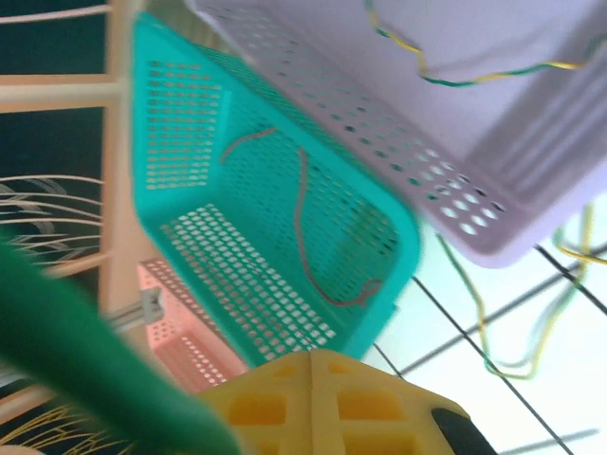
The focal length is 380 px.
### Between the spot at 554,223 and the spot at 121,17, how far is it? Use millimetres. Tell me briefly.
I get 422 mm.

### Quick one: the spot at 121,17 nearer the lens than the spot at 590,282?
nope

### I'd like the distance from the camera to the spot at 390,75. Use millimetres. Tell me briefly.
It's about 295 mm away.

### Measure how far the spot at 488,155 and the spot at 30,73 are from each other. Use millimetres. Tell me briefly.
Roughly 426 mm.

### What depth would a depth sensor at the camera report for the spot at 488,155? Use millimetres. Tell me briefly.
Its depth is about 262 mm.

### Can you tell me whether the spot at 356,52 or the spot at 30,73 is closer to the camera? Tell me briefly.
The spot at 356,52 is closest.

